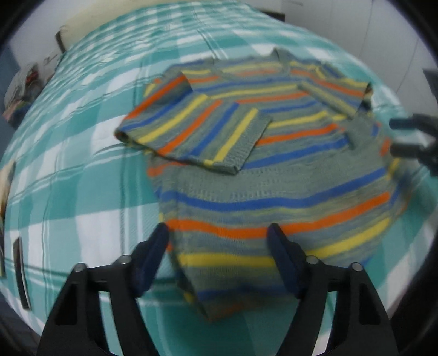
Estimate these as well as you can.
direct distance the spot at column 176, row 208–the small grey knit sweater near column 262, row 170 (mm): 85
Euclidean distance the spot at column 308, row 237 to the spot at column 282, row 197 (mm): 43
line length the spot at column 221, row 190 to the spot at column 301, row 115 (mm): 146
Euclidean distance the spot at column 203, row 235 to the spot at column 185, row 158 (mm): 76
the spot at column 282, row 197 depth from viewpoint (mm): 139
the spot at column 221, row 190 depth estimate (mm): 147
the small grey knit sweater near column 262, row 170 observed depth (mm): 153
